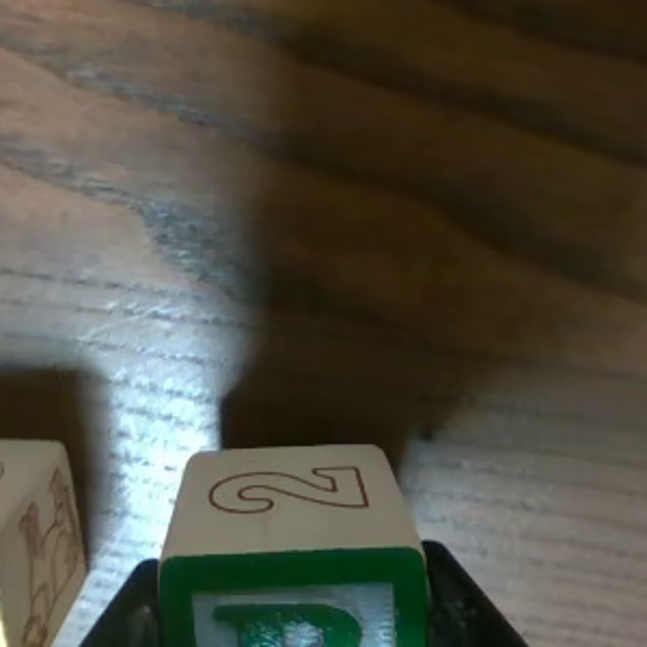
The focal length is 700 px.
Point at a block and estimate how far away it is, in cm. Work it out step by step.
Location: (292, 557)
Endpoints: (160, 599), (425, 596)
Apparent size = sqrt((425 - 160)^2 + (599 - 596)^2) = 265 px
Real size: about 2.9 cm
Depth = focal length * real size / apparent size = 700 * 2.9 / 265 = 7.7 cm
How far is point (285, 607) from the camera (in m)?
0.08
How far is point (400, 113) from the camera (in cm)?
9.6
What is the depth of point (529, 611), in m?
0.12
